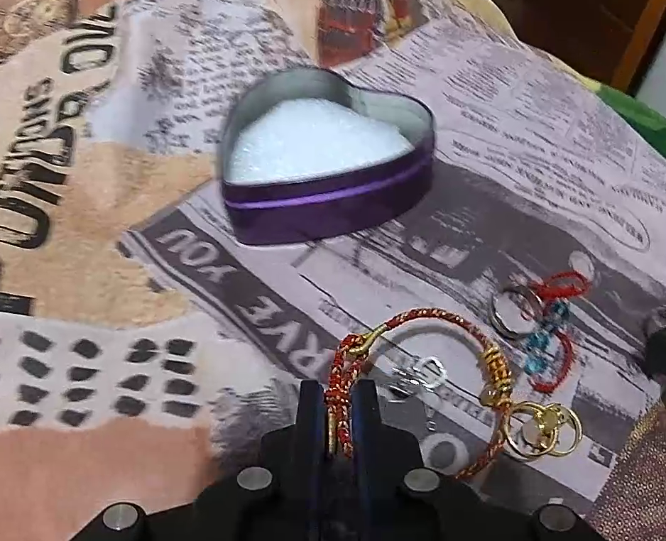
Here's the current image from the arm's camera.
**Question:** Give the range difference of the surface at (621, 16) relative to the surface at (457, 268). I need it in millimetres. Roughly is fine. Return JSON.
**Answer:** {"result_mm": 1112}

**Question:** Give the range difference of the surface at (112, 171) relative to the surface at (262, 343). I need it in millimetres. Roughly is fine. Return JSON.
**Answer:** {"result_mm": 48}

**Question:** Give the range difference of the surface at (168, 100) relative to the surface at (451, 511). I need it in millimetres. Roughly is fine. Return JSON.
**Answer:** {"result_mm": 169}

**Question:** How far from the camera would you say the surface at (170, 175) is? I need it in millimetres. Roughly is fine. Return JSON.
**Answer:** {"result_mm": 213}

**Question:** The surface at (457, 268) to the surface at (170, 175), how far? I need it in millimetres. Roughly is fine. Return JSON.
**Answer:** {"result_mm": 149}

